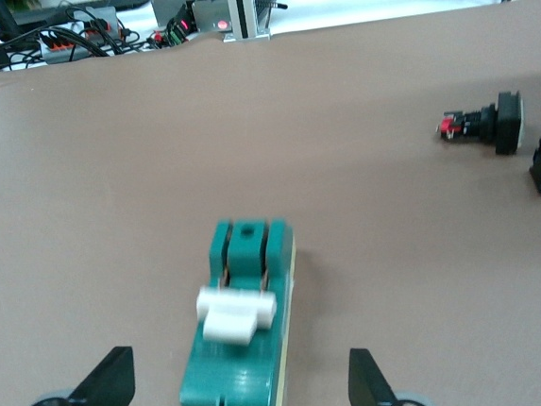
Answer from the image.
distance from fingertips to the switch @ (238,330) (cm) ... 1.7
